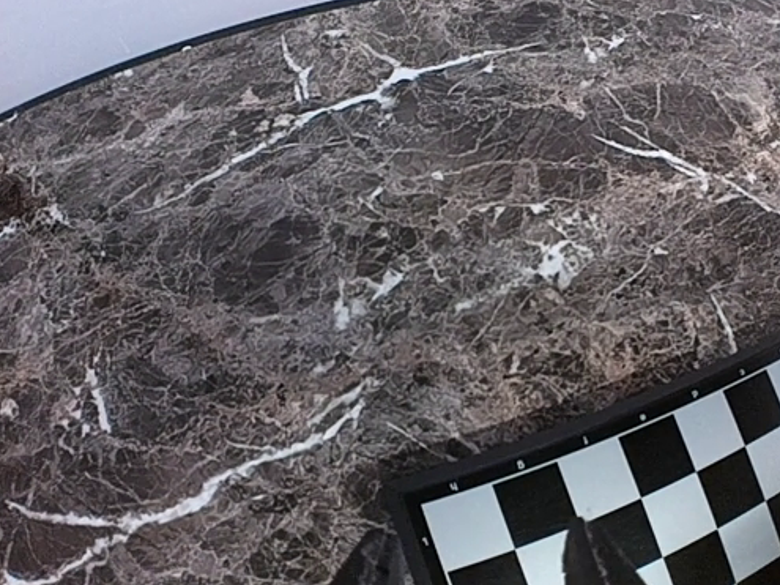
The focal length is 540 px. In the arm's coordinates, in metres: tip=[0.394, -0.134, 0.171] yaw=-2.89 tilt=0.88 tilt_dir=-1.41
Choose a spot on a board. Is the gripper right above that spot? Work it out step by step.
Board: pixel (746, 481)
Spot straight below the gripper: (452, 529)
Error right in the image ≈ 0.147 m
Error up in the image ≈ 0.011 m
Image right, in the arm's axes = (cos(yaw), sin(yaw)) = (cos(-2.89), sin(-2.89)) = (-0.969, -0.249)
Image up, in the arm's axes = (-sin(yaw), cos(yaw)) = (0.249, -0.969)
Move = error right · image right + error up · image up = 0.147 · (-0.969, -0.249) + 0.011 · (0.249, -0.969) = (-0.140, -0.047) m
Goal = tip + move = (0.394, -0.134) + (-0.140, -0.047) = (0.254, -0.181) m
Length of the move = √((-0.140)² + (-0.047)²) = 0.148 m
Lined up (within 0.02 m)? 0.148 ≥ 0.02, so no
